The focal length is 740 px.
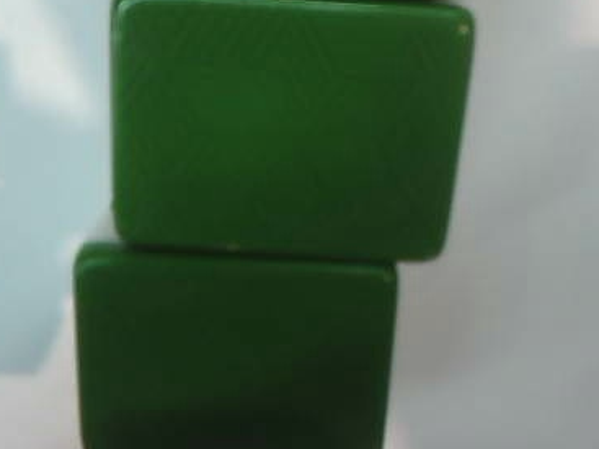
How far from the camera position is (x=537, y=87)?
0.445 ft

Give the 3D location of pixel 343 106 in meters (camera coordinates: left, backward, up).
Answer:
(-0.005, -0.091, 0.015)

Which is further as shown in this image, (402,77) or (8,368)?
(8,368)

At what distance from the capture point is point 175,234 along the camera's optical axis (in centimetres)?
9.7

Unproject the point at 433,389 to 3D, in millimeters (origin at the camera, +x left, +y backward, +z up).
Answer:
(-28, -156, -34)

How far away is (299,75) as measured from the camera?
0.295 ft

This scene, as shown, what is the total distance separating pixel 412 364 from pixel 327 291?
0.200 feet

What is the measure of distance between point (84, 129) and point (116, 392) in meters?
0.054

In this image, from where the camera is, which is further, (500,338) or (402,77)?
(500,338)

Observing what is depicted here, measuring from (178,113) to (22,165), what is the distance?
0.060 meters

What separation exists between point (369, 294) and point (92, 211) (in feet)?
0.215

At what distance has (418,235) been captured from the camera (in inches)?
3.82

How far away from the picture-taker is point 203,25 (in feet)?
0.289

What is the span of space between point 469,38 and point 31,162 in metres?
0.086

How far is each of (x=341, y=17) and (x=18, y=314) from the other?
96mm

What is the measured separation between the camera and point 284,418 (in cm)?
10.6

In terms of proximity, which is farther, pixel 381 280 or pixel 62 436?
pixel 62 436

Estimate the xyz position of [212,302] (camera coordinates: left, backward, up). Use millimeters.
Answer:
(12, -100, -11)

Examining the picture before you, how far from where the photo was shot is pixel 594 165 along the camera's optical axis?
0.461 ft

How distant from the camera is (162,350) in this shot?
10.3 cm

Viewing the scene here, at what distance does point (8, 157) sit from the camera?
13.8 centimetres
